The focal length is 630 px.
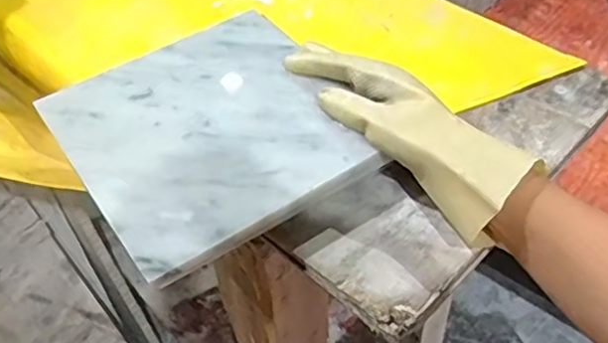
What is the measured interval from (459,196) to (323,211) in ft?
0.322

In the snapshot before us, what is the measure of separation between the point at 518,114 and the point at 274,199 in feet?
0.737

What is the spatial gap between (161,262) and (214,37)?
0.222m

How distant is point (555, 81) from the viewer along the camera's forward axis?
52.5 centimetres

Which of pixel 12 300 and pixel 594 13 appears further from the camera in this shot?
pixel 594 13

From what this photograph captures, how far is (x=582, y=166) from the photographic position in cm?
120.5

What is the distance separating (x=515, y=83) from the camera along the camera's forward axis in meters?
0.533

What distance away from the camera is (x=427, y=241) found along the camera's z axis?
16.92 inches

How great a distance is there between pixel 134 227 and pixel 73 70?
245 mm

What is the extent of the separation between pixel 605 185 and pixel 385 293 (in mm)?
931

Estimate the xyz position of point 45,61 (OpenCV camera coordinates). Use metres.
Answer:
(-0.241, -0.103, 0.580)

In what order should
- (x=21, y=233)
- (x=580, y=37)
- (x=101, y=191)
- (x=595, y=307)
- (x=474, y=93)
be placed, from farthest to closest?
(x=580, y=37)
(x=21, y=233)
(x=474, y=93)
(x=101, y=191)
(x=595, y=307)

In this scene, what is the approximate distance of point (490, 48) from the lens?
546 mm

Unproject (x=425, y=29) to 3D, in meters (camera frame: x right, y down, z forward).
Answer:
(0.113, -0.132, 0.586)

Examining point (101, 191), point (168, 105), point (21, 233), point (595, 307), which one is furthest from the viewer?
point (21, 233)

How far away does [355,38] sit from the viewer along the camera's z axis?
0.590 meters

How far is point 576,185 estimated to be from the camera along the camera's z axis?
1.165 m

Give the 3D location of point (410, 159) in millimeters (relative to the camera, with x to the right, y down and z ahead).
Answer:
(70, -8, 409)

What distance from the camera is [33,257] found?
0.744 metres

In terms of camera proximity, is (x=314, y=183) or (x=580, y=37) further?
(x=580, y=37)

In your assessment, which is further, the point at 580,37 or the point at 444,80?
the point at 580,37

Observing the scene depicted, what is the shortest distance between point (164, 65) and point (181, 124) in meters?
0.071

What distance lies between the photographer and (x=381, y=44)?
22.75 inches
